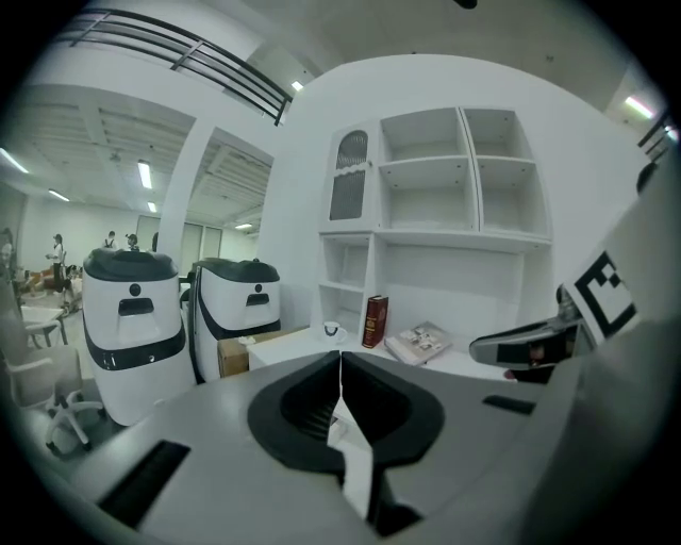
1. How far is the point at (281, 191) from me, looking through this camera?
Approx. 149.1 cm
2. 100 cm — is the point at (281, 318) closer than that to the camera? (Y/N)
N
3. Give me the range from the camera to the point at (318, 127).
Approx. 125.6 cm
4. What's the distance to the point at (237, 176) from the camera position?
Approx. 228.2 cm
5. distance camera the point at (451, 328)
Approx. 67.3 cm
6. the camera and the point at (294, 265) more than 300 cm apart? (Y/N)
N
